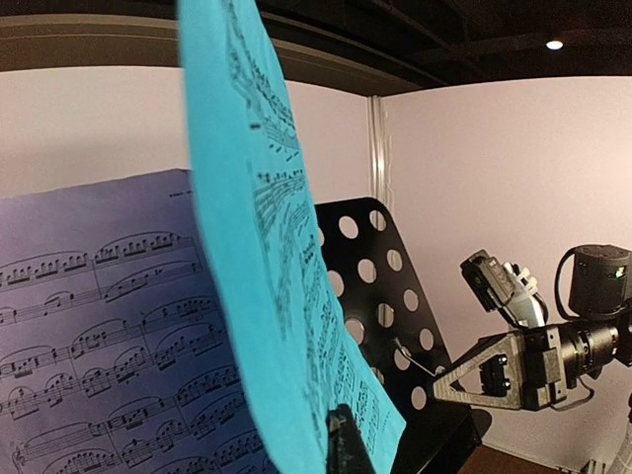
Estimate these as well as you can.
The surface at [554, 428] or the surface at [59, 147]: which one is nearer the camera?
the surface at [59, 147]

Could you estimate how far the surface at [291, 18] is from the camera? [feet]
~7.4 ft

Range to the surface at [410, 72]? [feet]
~10.6 ft

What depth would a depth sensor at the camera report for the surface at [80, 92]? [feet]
~1.3 ft

